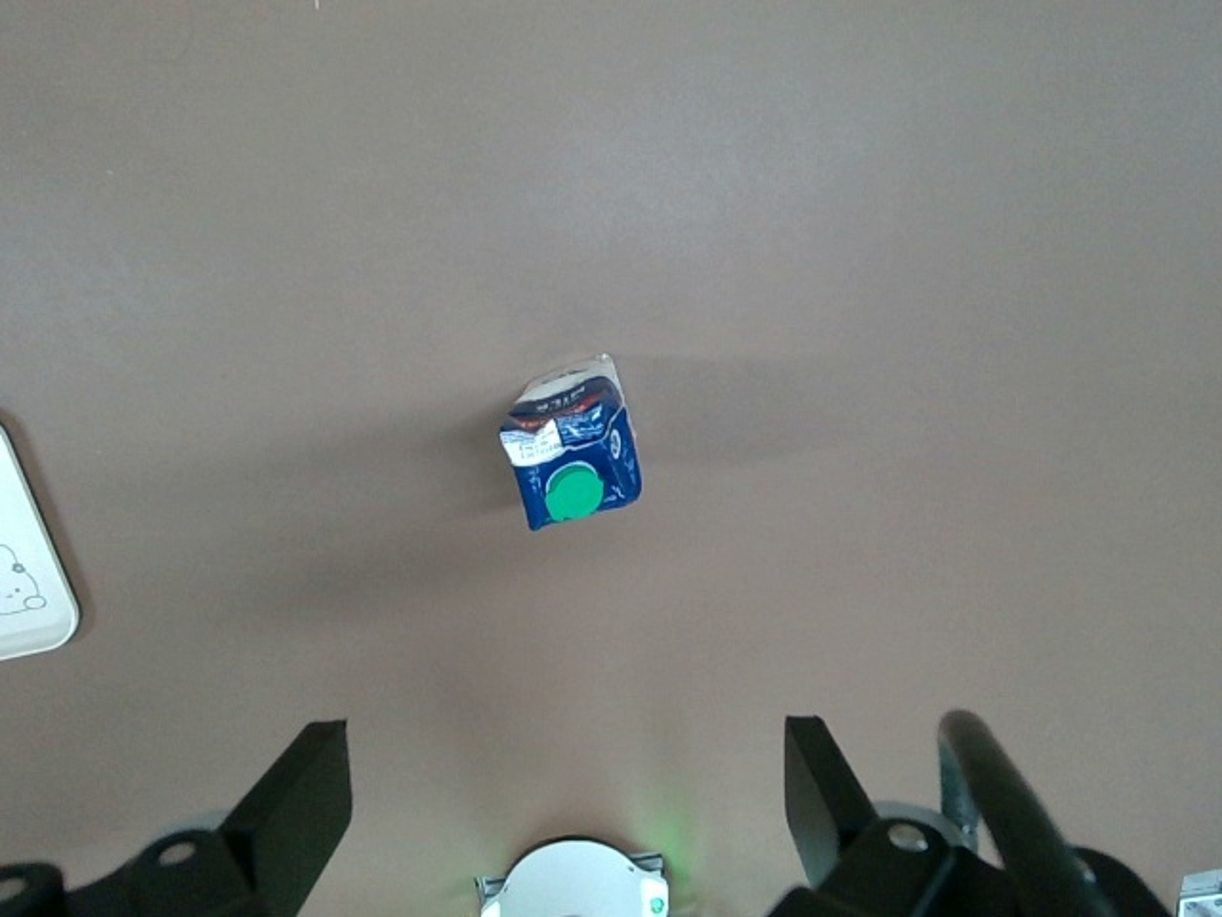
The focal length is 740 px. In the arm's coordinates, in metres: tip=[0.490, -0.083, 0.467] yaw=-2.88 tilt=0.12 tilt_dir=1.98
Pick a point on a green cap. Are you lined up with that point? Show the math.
Green cap: at (575, 488)
Going straight down, the gripper lands at: (583, 457)
Error right in the picture: about -0.006 m
Error up in the picture: about -0.017 m
Picture right, in the arm's axes = (cos(yaw), sin(yaw)) = (cos(-2.88), sin(-2.88)) = (-0.966, -0.259)
Picture up, in the arm's axes = (-sin(yaw), cos(yaw)) = (0.259, -0.966)
Move = error right * picture right + error up * picture up = -0.006 * (-0.966, -0.259) + (-0.017) * (0.259, -0.966) = (0.001, 0.018) m
Goal = tip + move = (0.490, -0.083) + (0.001, 0.018) = (0.491, -0.065) m
Distance to move = sqrt(0.001^2 + 0.018^2) = 0.018 m
Lined up (within 0.02 m)? 0.018 < 0.02, so yes
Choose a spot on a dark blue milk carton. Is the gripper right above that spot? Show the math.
Dark blue milk carton: at (566, 434)
Going straight down, the gripper lands at: (583, 457)
Error right in the picture: about -0.010 m
Error up in the picture: about 0.014 m
Picture right, in the arm's axes = (cos(yaw), sin(yaw)) = (cos(-2.88), sin(-2.88)) = (-0.966, -0.259)
Picture up, in the arm's axes = (-sin(yaw), cos(yaw)) = (0.259, -0.966)
Move = error right * picture right + error up * picture up = -0.010 * (-0.966, -0.259) + 0.014 * (0.259, -0.966) = (0.013, -0.011) m
Goal = tip + move = (0.490, -0.083) + (0.013, -0.011) = (0.503, -0.094) m
Distance to move = sqrt(0.013^2 + (-0.011)^2) = 0.017 m
Lined up (within 0.02 m)? 0.017 < 0.02, so yes
